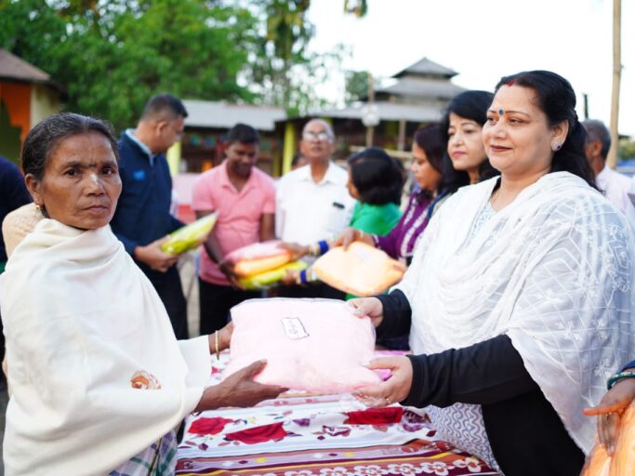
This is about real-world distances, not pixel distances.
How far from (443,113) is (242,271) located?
171cm

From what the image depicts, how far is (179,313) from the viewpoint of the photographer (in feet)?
15.1

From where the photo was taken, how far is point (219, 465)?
2084 mm

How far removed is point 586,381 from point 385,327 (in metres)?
0.72

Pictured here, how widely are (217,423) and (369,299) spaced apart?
31.0 inches

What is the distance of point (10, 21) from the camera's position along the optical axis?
54.6ft

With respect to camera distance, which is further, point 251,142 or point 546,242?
point 251,142

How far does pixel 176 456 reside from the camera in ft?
6.42

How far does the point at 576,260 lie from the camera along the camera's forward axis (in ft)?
5.98

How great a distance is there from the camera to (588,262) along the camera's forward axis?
1.82m

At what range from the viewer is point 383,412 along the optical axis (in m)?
2.55

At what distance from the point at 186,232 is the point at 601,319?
2755 mm

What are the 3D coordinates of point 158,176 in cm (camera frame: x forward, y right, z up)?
(446, -113, 44)

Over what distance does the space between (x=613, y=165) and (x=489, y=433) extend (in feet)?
15.3

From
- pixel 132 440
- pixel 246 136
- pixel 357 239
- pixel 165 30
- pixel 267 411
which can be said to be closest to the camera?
pixel 132 440

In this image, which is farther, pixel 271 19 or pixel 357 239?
pixel 271 19

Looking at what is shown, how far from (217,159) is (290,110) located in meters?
5.72

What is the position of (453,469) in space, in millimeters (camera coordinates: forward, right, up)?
(2082, 447, -764)

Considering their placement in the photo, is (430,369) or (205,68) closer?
(430,369)

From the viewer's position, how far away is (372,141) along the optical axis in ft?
74.0

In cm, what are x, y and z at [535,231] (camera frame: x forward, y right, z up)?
(190, 66, 2)

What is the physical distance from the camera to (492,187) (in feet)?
7.47

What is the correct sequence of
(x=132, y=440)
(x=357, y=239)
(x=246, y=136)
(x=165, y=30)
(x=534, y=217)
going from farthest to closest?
(x=165, y=30)
(x=246, y=136)
(x=357, y=239)
(x=534, y=217)
(x=132, y=440)
